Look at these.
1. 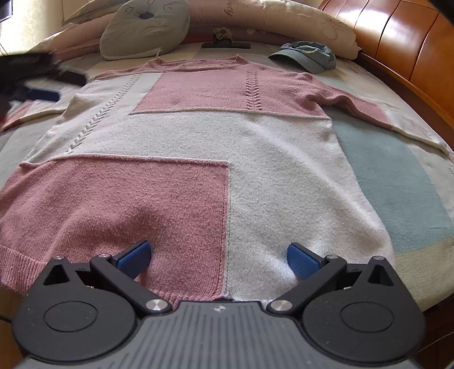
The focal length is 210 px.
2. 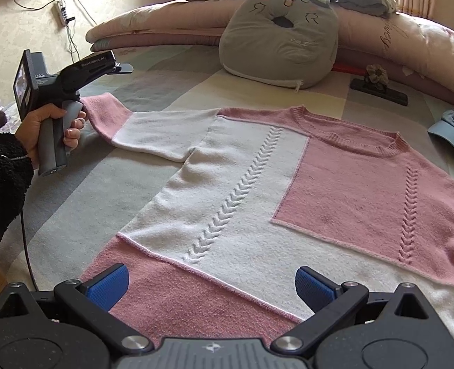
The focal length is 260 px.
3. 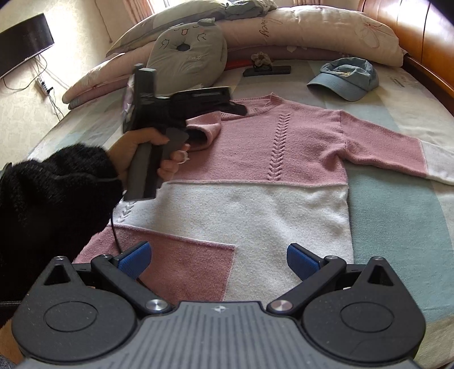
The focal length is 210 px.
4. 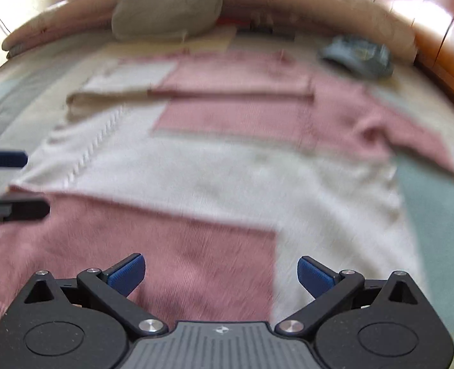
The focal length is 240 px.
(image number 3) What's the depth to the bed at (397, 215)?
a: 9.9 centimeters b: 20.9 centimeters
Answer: b
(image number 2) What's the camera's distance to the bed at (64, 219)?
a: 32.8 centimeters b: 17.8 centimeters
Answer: a
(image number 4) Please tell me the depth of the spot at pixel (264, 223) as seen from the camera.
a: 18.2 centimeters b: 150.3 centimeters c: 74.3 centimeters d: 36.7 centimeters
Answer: a
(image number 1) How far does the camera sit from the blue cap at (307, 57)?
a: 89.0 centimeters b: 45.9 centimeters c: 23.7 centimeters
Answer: b
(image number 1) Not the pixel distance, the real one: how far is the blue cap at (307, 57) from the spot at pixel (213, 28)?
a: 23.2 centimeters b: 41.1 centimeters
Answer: b
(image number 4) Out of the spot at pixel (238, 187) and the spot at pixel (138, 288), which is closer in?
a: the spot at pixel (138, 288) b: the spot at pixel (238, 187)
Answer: a
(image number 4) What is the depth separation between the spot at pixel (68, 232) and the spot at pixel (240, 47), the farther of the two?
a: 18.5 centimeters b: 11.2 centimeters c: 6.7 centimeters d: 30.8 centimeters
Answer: d
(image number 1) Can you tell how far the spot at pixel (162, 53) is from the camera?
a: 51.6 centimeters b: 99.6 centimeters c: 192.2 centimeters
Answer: a
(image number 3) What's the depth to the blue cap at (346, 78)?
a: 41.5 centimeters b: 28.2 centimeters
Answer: a
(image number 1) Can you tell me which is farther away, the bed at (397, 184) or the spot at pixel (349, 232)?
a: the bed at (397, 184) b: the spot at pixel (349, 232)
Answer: a
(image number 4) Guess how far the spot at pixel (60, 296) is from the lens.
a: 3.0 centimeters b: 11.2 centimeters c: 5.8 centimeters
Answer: c
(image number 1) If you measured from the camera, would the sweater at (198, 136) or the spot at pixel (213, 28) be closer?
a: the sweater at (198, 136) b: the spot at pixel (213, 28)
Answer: a
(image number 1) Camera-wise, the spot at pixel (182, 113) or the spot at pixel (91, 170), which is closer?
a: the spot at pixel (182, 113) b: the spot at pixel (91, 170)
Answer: b
